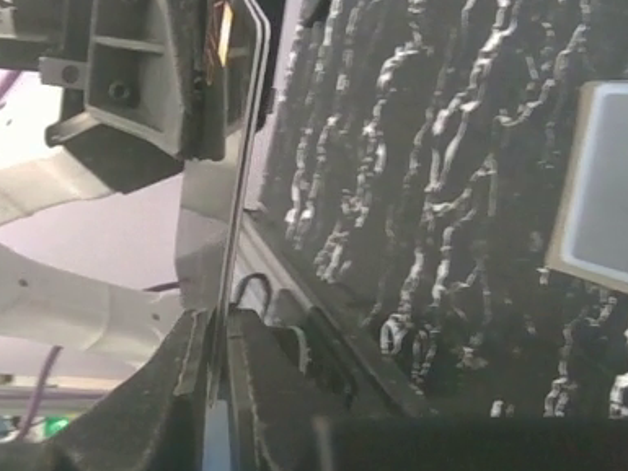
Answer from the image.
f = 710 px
Q: between the point at (609, 72) and the point at (490, 48) which is further from camera
A: point at (490, 48)
Q: From where this photo was taken, how far away is the point at (508, 323)? Measure in millimeters. Leave out the unit.
A: 448
Q: Is the point at (436, 308) at less than 950 mm from the camera? Yes or no?
A: yes
Q: Where along the depth axis is the point at (354, 211), counting from the camera? Measure in millimeters. Leave out the unit.
A: 650
Q: Is the point at (336, 378) at a shallower depth than the point at (185, 401)? Yes or no?
A: no
